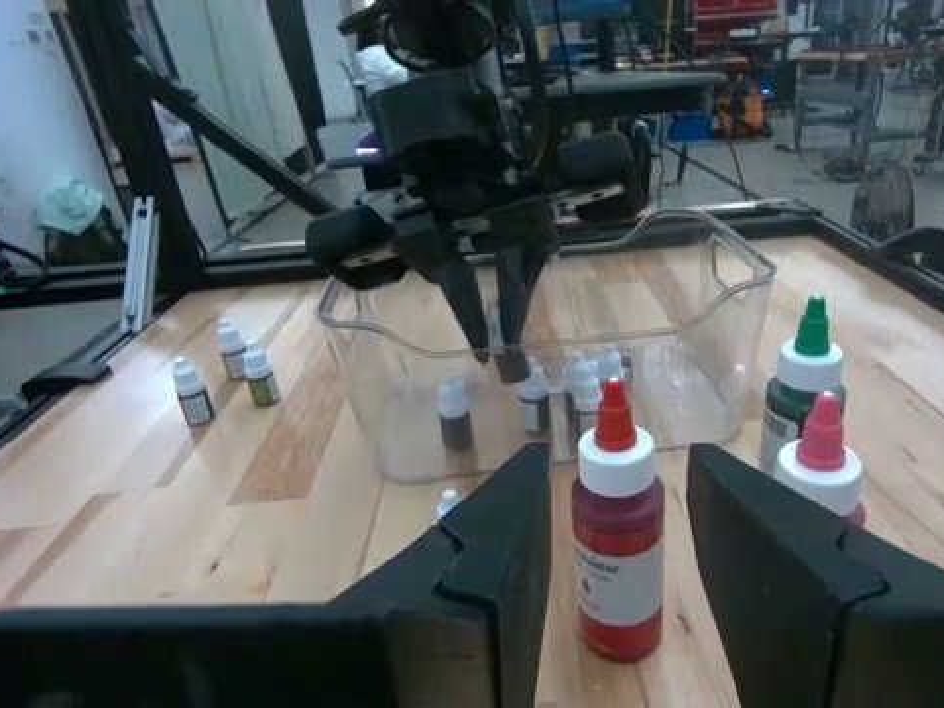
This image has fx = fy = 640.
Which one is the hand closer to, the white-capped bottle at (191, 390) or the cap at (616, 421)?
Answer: The cap
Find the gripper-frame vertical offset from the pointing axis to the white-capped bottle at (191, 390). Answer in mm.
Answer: Down by 122 millimetres
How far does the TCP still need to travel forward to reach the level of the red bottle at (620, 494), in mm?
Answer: About 94 millimetres
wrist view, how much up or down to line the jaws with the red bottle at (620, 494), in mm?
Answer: Down by 66 millimetres
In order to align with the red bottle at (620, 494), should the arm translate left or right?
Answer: Right
